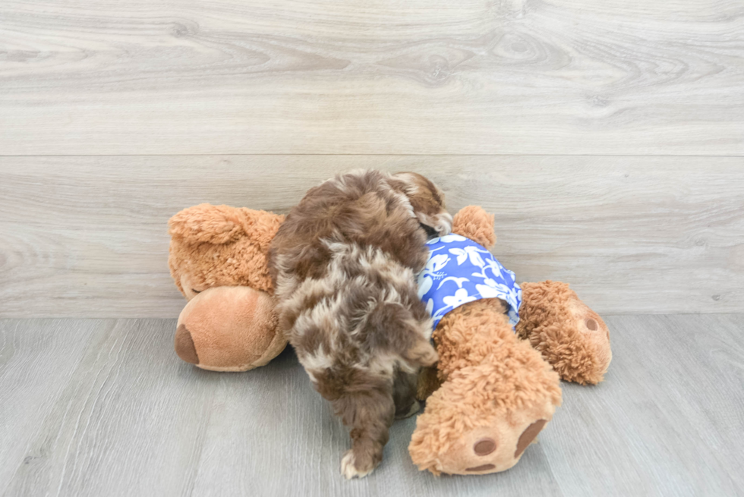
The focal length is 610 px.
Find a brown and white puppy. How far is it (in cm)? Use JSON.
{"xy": [360, 298], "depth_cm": 52.4}
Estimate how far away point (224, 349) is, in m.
0.63
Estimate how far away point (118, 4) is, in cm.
62.8
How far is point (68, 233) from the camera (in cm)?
71.1
